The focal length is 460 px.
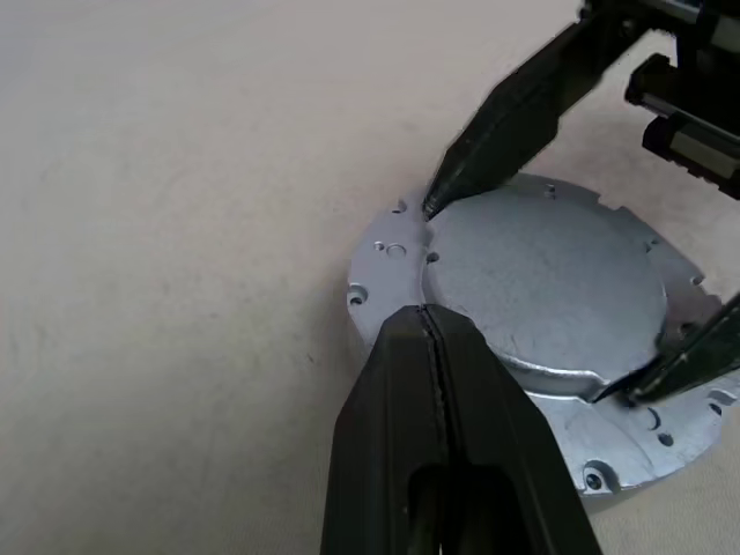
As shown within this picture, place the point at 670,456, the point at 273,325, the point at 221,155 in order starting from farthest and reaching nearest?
the point at 221,155 > the point at 273,325 > the point at 670,456

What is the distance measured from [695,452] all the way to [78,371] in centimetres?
15.5

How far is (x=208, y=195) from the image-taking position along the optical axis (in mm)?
177

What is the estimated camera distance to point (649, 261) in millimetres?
117

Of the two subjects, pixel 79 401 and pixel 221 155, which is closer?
pixel 79 401

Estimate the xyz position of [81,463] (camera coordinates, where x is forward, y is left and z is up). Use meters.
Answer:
(0.112, 0.072, -0.046)

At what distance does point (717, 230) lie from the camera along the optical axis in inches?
6.95

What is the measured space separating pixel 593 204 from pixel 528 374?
6.5cm

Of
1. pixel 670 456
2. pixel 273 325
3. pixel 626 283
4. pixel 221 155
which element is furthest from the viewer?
pixel 221 155

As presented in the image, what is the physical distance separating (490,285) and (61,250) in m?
0.14

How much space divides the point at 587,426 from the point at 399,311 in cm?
4.6

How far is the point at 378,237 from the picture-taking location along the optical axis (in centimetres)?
12.7

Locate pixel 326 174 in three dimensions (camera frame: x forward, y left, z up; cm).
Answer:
(18.8, 1.8, 4.4)

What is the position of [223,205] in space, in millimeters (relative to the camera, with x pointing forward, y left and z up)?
(173, 56, 29)

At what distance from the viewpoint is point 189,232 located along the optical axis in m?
0.16

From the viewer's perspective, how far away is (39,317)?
139 mm

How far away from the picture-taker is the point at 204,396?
0.12 m

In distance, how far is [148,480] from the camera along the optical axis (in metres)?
0.11

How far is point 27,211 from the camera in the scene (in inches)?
6.61

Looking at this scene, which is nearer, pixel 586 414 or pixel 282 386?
pixel 586 414

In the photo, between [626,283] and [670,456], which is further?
[626,283]

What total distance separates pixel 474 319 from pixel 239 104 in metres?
0.17

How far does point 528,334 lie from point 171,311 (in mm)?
106
